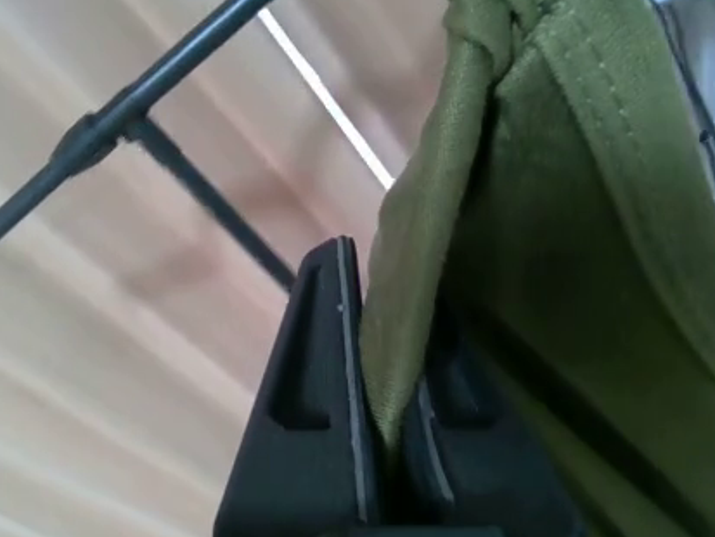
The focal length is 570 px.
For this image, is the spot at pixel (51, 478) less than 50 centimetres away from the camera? Nope
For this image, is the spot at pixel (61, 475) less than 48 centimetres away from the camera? Nope
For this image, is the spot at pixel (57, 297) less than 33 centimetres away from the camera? Nope
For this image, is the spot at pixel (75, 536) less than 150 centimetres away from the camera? Yep
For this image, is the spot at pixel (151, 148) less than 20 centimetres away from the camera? Nope
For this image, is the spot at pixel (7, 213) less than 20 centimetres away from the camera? Nope
